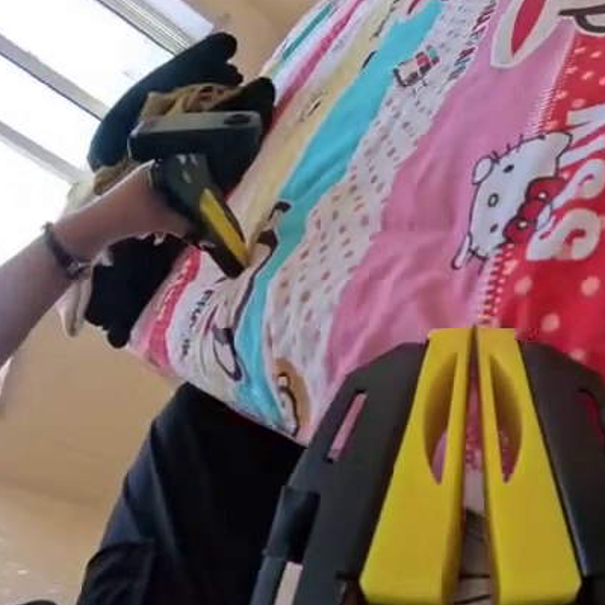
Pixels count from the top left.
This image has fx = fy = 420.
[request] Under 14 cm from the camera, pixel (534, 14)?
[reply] No
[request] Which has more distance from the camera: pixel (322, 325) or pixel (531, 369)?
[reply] pixel (322, 325)
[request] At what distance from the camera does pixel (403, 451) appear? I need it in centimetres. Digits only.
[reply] 7.7
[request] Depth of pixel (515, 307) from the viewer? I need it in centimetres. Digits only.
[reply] 14.8
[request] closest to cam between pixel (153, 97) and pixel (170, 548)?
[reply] pixel (170, 548)
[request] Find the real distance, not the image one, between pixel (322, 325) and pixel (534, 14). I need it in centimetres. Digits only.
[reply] 30.3
